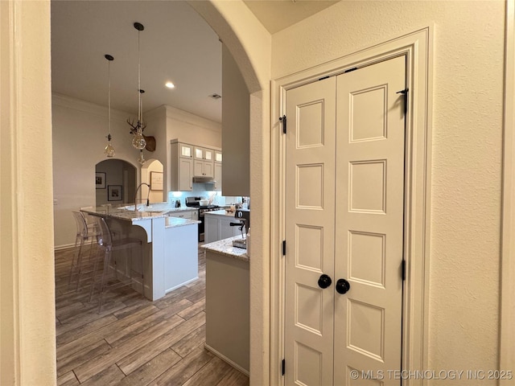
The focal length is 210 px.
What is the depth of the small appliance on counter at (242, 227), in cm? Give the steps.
Opposite edges: (240, 208), (240, 248)
True size ≈ 37.9 cm
Size in the image = 248 - 208 = 40 px
Distance = focal length * true size / size in the image = 210 * 37.9 / 40 = 199.0 cm
